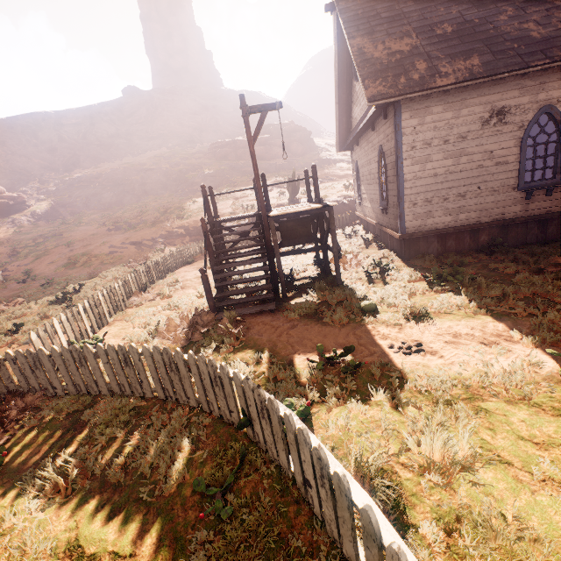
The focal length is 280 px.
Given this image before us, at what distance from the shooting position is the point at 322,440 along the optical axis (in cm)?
340

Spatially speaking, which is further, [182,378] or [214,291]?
[214,291]

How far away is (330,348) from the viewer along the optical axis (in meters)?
5.29

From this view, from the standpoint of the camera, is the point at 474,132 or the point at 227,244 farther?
the point at 227,244

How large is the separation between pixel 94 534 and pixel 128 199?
1763 inches

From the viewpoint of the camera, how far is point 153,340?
670 cm

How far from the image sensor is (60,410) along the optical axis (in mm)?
4910

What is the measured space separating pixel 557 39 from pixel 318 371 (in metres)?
10.8

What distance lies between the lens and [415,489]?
2.71 meters

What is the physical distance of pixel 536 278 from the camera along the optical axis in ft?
21.2

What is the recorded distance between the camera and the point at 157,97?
6212 centimetres

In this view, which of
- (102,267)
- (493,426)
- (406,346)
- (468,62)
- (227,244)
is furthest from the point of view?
(102,267)

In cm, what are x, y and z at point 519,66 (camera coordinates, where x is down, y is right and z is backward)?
(-558, 621, -730)

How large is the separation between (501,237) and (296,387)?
8978 mm

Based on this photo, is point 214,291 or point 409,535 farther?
point 214,291

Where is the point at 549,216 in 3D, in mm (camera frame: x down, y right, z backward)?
(-1956, 8269, -8633)

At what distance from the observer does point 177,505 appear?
9.66 feet

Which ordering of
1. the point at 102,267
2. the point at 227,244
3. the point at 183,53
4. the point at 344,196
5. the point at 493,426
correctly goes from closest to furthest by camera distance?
the point at 493,426 → the point at 227,244 → the point at 102,267 → the point at 344,196 → the point at 183,53

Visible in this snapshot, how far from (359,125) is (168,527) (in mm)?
13610

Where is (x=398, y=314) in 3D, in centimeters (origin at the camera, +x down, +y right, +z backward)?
(74, 257, -611)

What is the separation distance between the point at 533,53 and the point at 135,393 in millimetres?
12420

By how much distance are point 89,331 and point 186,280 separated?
5074mm

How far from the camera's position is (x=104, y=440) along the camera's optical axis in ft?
13.2
